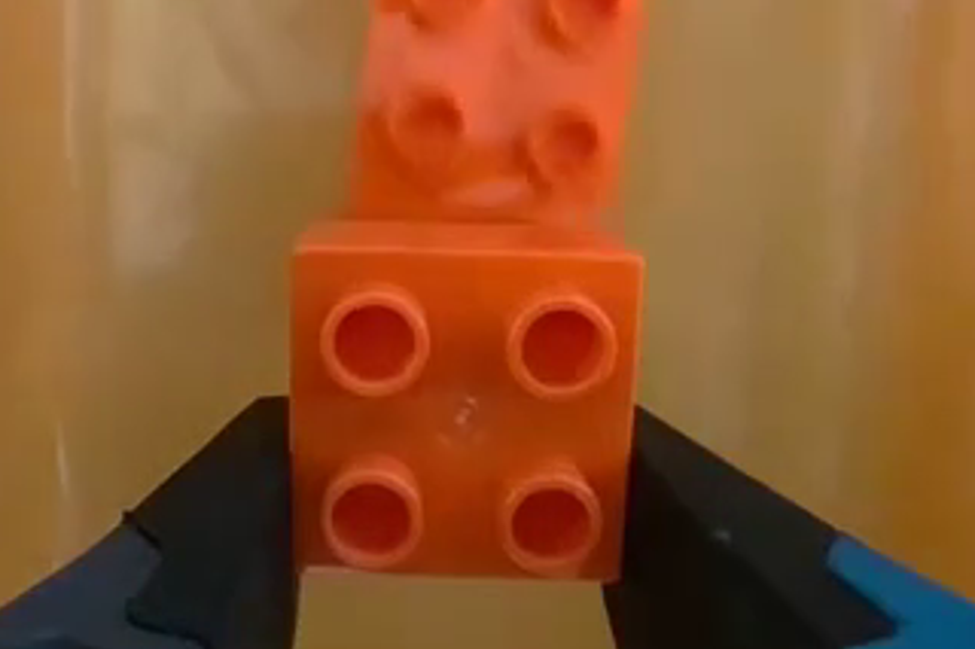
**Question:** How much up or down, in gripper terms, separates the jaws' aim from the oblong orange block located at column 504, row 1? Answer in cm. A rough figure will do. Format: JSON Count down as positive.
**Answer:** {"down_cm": -5}

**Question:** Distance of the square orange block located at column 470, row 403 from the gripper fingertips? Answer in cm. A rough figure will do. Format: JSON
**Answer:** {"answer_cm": 2}

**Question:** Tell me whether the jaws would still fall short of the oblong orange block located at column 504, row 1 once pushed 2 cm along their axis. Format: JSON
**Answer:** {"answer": false}

